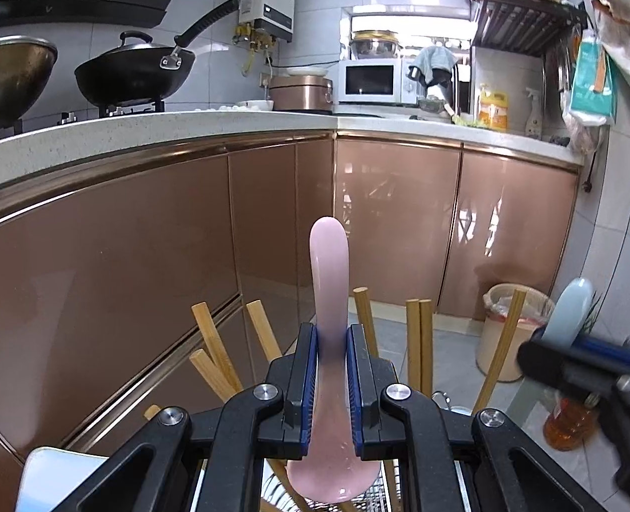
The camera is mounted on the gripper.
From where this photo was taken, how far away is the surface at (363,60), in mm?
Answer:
1308 mm
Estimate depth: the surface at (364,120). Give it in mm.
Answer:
960 mm
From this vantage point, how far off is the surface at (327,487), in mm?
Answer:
108 mm
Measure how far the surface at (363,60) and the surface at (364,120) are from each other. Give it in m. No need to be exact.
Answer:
0.63 m
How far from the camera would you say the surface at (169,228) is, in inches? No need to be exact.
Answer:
17 in
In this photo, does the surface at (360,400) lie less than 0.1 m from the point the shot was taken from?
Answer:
yep
